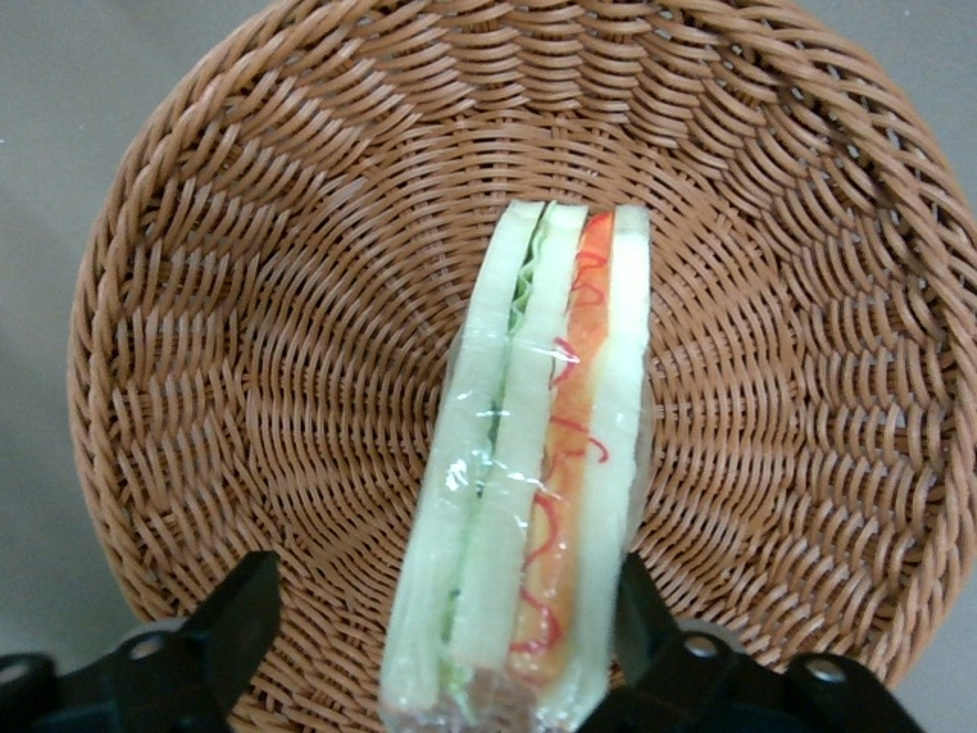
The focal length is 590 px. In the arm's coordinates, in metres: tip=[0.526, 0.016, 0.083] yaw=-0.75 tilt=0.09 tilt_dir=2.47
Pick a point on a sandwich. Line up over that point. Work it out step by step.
Sandwich: pixel (533, 503)
Where the gripper would land: (448, 563)
Error right in the picture ≈ 0.024 m
Error up in the picture ≈ 0.026 m
Picture right, in the arm's axes = (cos(yaw), sin(yaw)) = (cos(-0.75), sin(-0.75)) = (0.732, -0.682)
Picture up, in the arm's axes = (-sin(yaw), cos(yaw)) = (0.682, 0.732)
Move = error right · picture right + error up · picture up = 0.024 · (0.732, -0.682) + 0.026 · (0.682, 0.732) = (0.035, 0.003) m
Target = tip + move = (0.526, 0.016) + (0.035, 0.003) = (0.561, 0.019) m
Distance to move = √(0.035² + 0.003²) = 0.035 m
Lined up before moving (within 0.02 m)? 0.035 ≥ 0.02, so no
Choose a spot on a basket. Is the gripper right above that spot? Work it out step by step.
Basket: pixel (229, 351)
Where the gripper would land: (448, 563)
Error right in the picture ≈ -0.097 m
Error up in the picture ≈ 0.049 m
Picture right, in the arm's axes = (cos(yaw), sin(yaw)) = (cos(-0.75), sin(-0.75)) = (0.732, -0.682)
Picture up, in the arm's axes = (-sin(yaw), cos(yaw)) = (0.682, 0.732)
Move = error right · picture right + error up · picture up = -0.097 · (0.732, -0.682) + 0.049 · (0.682, 0.732) = (-0.038, 0.102) m
Target = tip + move = (0.526, 0.016) + (-0.038, 0.102) = (0.488, 0.118) m
Distance to move = √((-0.038)² + 0.102²) = 0.109 m
Lined up (within 0.02 m)? 0.109 ≥ 0.02, so no
